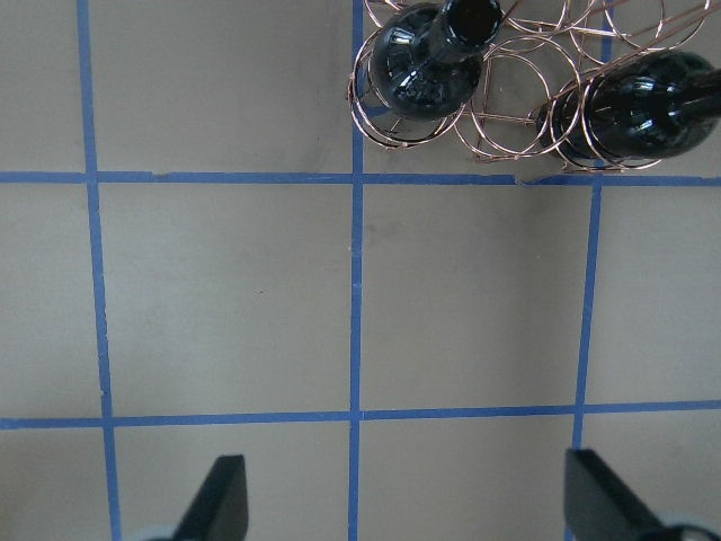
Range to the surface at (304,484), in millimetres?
~538 mm
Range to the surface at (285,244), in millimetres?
~497 mm
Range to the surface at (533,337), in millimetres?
~532 mm
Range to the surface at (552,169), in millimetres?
~504 mm
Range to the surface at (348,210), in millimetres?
~497 mm
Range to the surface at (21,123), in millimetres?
~462 mm
